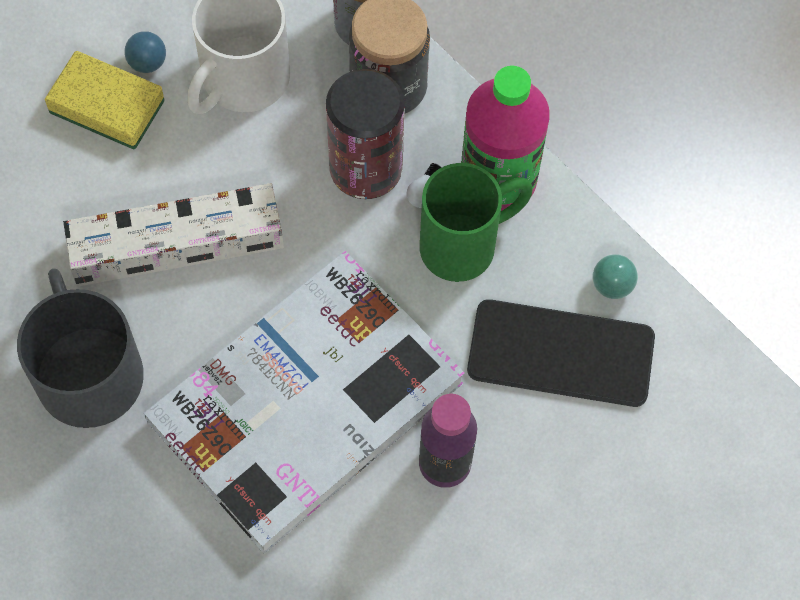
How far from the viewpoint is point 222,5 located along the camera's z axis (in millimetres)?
1504

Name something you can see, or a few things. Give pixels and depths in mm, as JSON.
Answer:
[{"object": "mug", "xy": [464, 209], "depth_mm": 1480}, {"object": "ball", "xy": [615, 276], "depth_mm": 1433}]

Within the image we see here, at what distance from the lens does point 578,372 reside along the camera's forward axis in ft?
4.69

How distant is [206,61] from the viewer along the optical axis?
146.1cm

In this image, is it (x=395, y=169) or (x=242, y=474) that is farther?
(x=395, y=169)

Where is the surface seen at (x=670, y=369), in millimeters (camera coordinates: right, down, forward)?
(232, 60, 1440)

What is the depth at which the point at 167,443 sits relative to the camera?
1.41 meters

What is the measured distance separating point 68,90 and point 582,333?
51.0cm

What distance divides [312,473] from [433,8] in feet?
4.60

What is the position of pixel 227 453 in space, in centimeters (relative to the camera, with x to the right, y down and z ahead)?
(-14.2, 12.6, 137.9)

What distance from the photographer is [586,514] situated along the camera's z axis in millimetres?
1389

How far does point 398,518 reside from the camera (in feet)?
4.55

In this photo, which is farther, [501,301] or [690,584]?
[501,301]

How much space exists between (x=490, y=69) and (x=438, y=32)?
104 millimetres

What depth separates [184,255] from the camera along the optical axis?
1451mm

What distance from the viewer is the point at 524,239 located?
4.879ft

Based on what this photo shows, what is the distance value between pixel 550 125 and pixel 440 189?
1.15 meters
